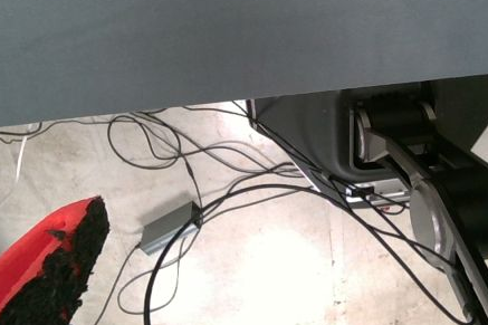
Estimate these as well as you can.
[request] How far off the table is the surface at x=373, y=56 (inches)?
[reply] ~0.0 inches
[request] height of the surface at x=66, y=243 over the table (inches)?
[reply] ~8.2 inches
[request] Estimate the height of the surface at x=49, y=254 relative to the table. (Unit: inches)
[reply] ~8.4 inches
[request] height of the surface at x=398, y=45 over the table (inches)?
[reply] ~0.0 inches
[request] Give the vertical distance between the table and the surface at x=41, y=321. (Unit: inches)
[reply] ~8.7 inches
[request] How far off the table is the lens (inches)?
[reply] ~10.6 inches
